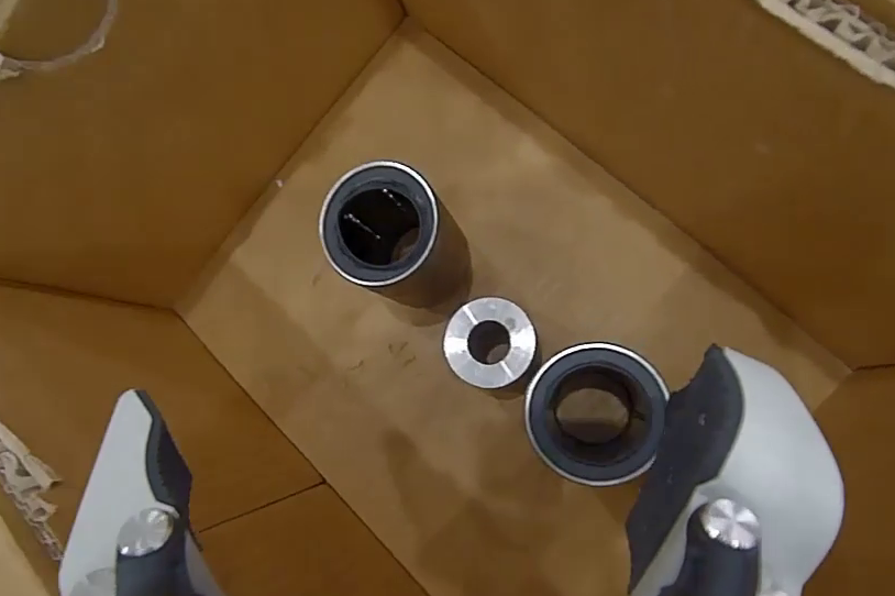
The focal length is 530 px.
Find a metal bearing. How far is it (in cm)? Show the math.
Pixel: (601, 452)
Endpoints: (597, 343), (597, 485)
Size in pixels = 485 - 343 = 142 px
Physical size ≈ 5.1 cm
Depth = focal length × physical size / size in pixels = 530 × 5.1 / 142 = 19.0 cm
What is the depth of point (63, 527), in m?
0.150
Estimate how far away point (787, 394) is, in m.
0.087
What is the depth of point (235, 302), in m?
0.302
